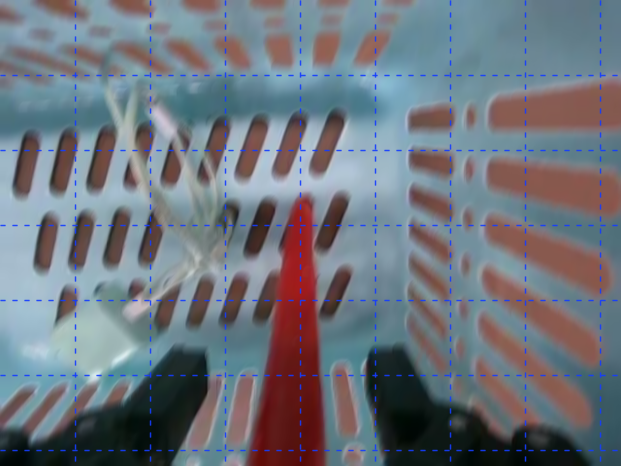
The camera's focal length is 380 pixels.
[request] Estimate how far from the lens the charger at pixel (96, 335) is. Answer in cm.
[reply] It's 23 cm away.
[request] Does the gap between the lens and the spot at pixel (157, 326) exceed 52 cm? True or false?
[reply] False.
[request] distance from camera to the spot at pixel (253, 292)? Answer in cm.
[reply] The spot at pixel (253, 292) sits about 24 cm away.
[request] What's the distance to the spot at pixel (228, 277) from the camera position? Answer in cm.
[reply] Looks like 24 cm.
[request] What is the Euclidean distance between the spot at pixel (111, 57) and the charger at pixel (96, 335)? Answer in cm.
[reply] About 16 cm.
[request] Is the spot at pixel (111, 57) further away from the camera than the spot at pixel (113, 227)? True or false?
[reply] False.
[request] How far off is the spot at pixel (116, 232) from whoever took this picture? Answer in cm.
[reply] I'd estimate 23 cm.
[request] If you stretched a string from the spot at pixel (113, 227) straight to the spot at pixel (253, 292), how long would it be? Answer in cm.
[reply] Around 9 cm.
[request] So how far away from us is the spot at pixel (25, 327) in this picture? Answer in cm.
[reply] It's about 24 cm away.
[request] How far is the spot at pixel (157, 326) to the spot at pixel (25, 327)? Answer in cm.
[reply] Around 8 cm.
